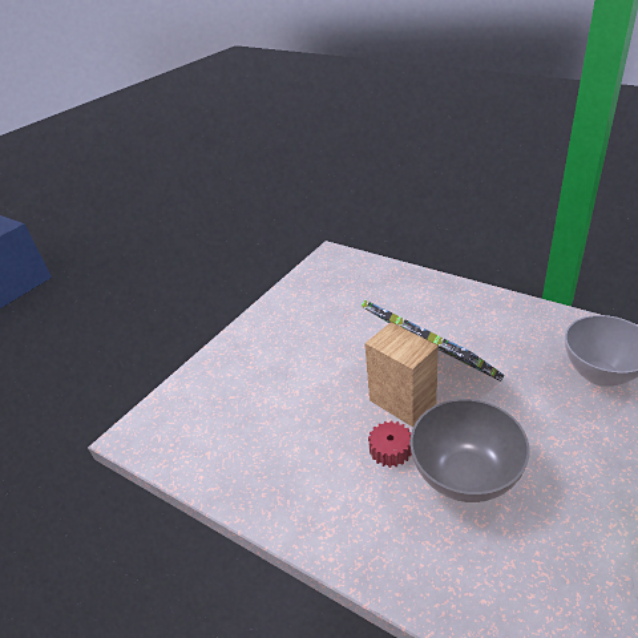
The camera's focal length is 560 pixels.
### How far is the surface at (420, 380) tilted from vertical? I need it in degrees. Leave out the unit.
0

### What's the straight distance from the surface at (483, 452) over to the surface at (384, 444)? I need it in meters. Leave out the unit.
0.123

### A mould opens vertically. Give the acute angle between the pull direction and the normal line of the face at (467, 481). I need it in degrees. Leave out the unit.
1

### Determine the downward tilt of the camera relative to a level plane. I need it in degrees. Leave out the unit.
39

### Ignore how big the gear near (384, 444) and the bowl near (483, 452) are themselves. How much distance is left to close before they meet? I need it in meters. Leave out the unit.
0.011

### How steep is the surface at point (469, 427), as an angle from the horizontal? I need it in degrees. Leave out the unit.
53

